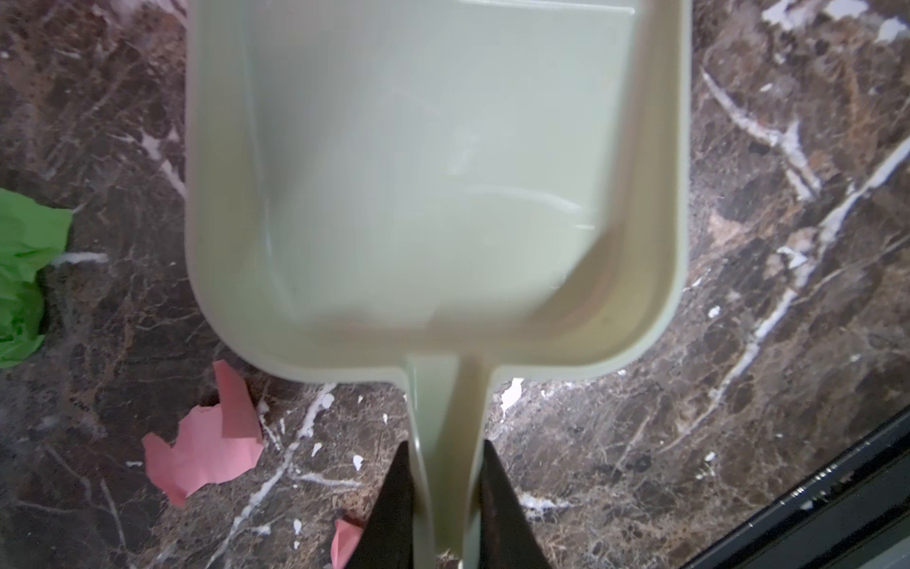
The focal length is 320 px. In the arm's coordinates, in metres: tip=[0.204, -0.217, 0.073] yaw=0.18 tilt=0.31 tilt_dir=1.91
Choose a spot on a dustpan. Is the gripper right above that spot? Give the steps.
Dustpan: pixel (535, 145)
Going straight down, the gripper lands at: (443, 460)
Error right in the image ~ 0.030 m
Error up in the image ~ 0.088 m
Image right, in the arm's axes = (cos(yaw), sin(yaw)) = (cos(0.18), sin(0.18)) = (0.984, 0.179)
Image up, in the arm's axes = (-sin(yaw), cos(yaw)) = (-0.179, 0.984)
Move = error right * image right + error up * image up = 0.030 * (0.984, 0.179) + 0.088 * (-0.179, 0.984) = (0.014, 0.092) m
Target = tip + move = (0.204, -0.217) + (0.014, 0.092) = (0.218, -0.125) m
Distance to move = sqrt(0.014**2 + 0.092**2) = 0.093 m
Lined up (within 0.02 m)? 0.093 >= 0.02, so no
